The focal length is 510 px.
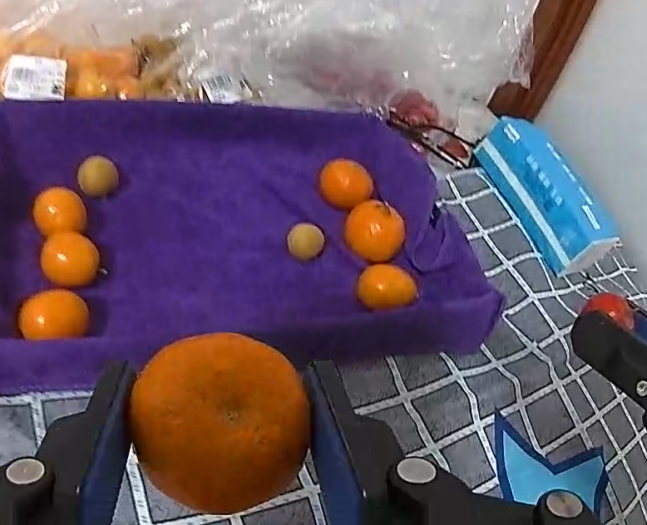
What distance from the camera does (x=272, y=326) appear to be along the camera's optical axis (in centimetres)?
26.4

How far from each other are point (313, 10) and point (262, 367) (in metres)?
0.36

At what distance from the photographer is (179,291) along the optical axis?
29.6cm

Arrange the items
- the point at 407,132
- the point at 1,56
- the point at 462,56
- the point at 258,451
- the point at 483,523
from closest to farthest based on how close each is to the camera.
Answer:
the point at 483,523 → the point at 258,451 → the point at 1,56 → the point at 407,132 → the point at 462,56

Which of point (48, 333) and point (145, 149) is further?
point (145, 149)

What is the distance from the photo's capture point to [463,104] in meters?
0.59

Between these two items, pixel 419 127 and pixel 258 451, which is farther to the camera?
pixel 419 127

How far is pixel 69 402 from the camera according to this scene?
0.23m

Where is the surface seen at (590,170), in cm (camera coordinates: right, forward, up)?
(38.7, 65.4, 12.3)

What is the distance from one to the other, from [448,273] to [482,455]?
135mm

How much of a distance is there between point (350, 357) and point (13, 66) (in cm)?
34.1

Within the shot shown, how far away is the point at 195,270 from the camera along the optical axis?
1.023 ft

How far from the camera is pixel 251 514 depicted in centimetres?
22.9

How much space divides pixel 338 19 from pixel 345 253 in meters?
0.19

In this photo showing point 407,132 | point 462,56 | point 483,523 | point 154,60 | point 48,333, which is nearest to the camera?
point 483,523

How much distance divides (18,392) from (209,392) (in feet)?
0.59

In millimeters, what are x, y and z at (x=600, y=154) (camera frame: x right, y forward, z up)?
(397, 635, 143)

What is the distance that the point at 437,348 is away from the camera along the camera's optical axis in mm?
339

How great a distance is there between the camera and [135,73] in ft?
1.30

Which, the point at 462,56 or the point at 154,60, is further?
the point at 462,56

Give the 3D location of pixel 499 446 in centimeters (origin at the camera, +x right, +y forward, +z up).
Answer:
(12.1, 31.1, -12.0)

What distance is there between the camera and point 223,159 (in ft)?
1.28

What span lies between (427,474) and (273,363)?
0.139 ft
